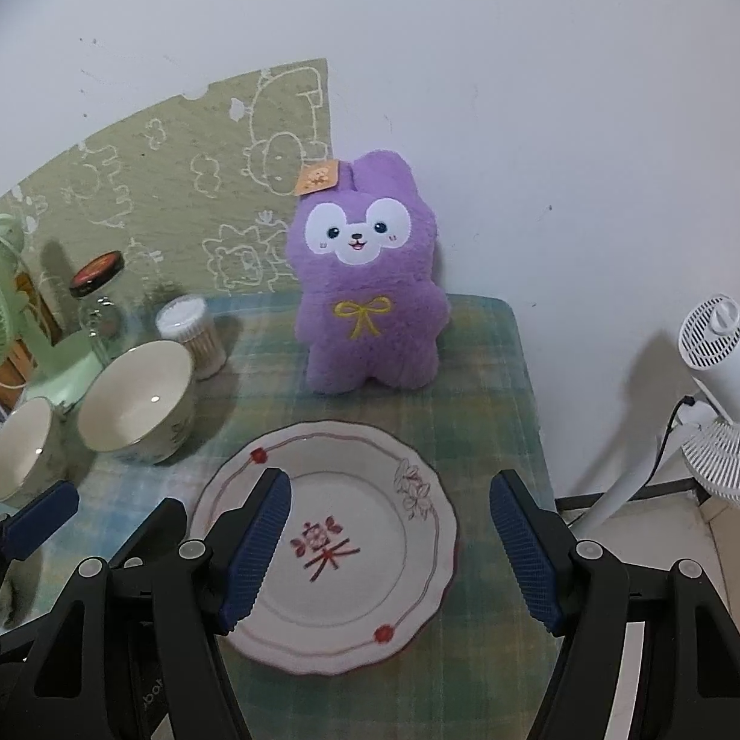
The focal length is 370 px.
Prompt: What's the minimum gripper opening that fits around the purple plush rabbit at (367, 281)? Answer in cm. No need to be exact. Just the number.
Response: 12

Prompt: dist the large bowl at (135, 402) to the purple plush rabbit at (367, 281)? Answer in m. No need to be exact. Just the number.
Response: 0.24

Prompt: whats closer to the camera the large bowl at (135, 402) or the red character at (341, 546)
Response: red character

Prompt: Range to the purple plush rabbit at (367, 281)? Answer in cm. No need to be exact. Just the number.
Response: 28

